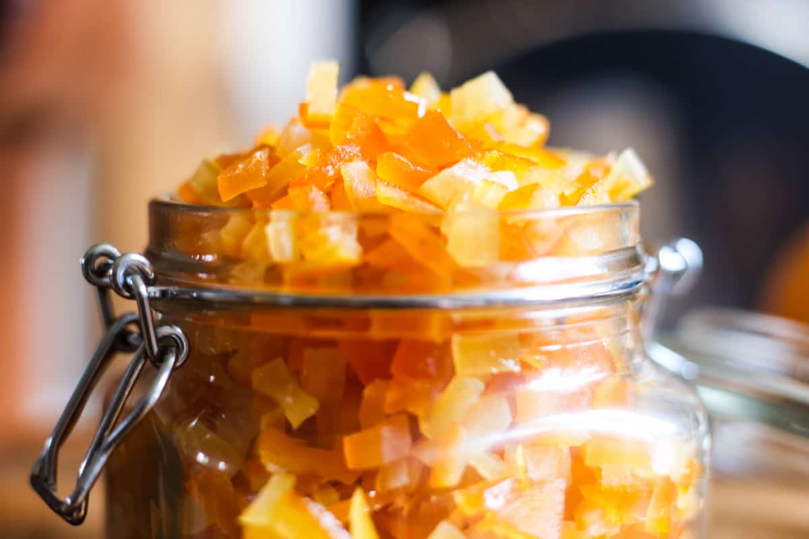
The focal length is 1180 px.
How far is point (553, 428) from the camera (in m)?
0.207
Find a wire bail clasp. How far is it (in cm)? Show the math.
Pixel: (110, 343)
Endpoints: (67, 521), (145, 259)
Span in the image = √((145 − 67)² + (521 − 259)²) = 273 px
True span ≈ 5.0 cm
Distance = focal length × true span / span in the image = 1180 × 5.0 / 273 = 21.6 cm
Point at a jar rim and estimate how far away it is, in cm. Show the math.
Pixel: (493, 283)
Endpoints: (150, 259), (643, 259)
Span in the image = 643 − 150 = 493 px
True span ≈ 8.7 cm
Distance = focal length × true span / span in the image = 1180 × 8.7 / 493 = 20.8 cm
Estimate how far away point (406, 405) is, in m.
0.200
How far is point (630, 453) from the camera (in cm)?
21.3
